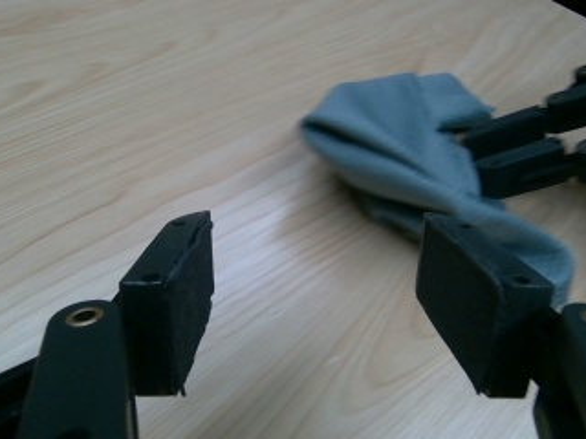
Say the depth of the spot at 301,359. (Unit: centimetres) 15.0 cm, roughly.
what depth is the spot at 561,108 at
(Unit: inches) It's roughly 7.9 in from the lens.
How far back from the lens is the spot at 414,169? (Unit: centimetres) Estimated at 15.5 cm.
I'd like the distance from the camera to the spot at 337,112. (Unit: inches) Estimated at 6.4 in.
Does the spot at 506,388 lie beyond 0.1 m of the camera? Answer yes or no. no
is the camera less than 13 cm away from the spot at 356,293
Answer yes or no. no
